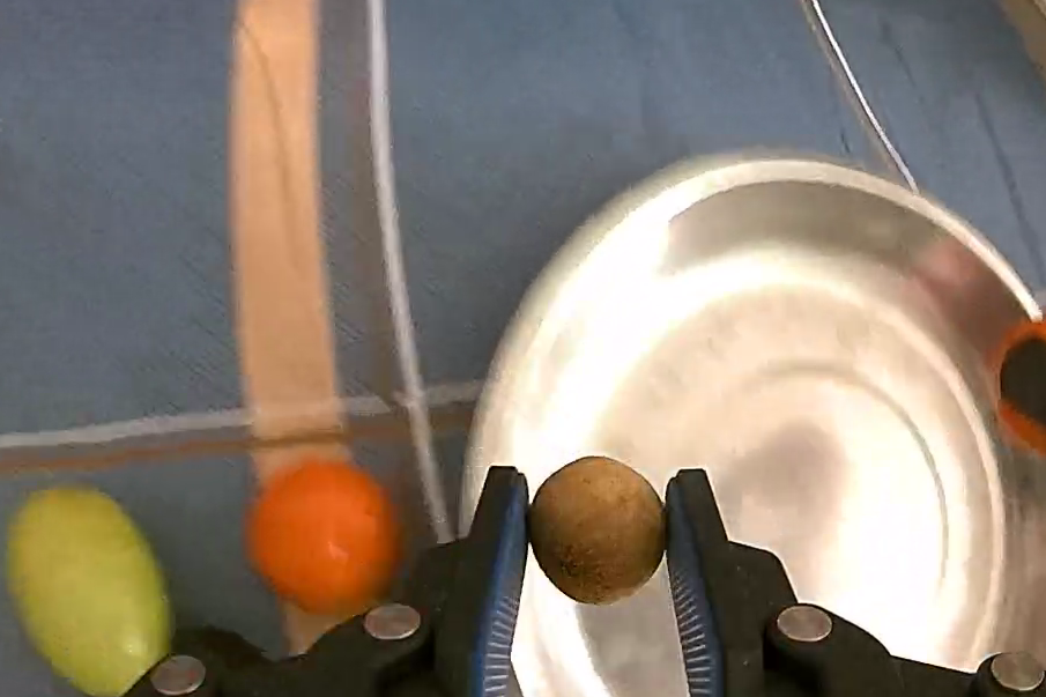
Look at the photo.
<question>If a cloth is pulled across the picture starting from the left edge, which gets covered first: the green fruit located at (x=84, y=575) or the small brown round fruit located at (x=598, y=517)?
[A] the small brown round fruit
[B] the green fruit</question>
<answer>B</answer>
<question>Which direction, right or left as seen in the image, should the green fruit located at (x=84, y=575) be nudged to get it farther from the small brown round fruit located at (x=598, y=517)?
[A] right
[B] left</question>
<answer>B</answer>
